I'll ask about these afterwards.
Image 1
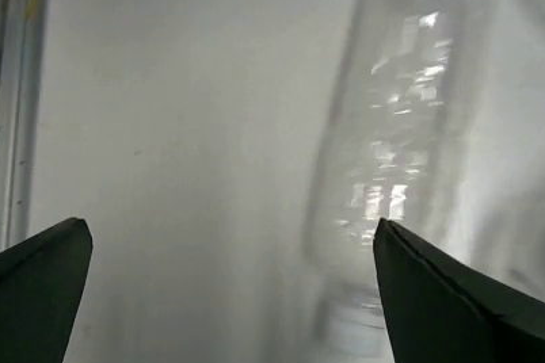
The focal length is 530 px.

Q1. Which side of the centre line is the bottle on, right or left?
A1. right

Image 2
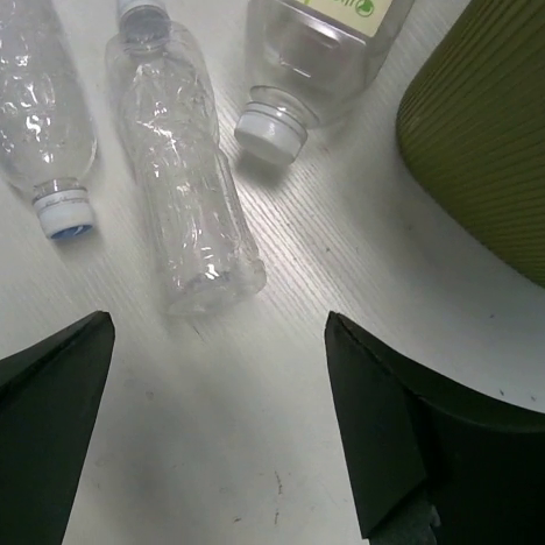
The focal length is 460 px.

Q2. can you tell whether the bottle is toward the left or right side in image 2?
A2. left

